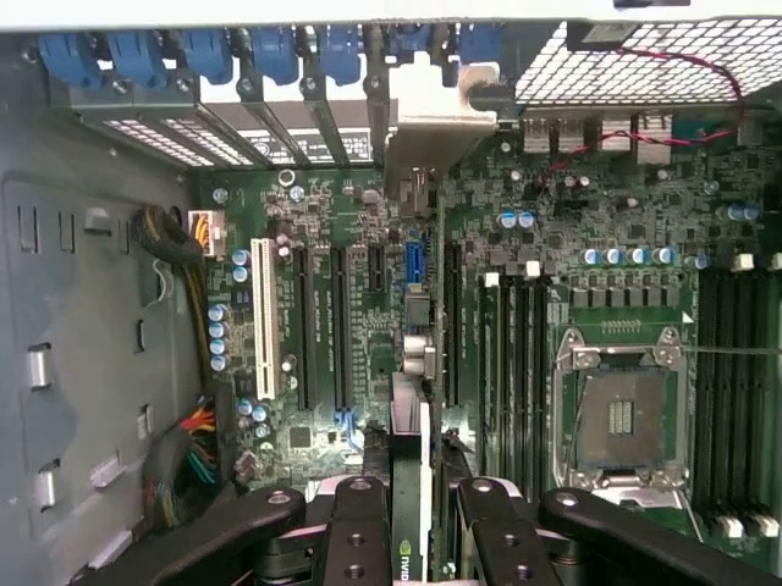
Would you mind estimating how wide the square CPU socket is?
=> Roughly 4.7 cm.
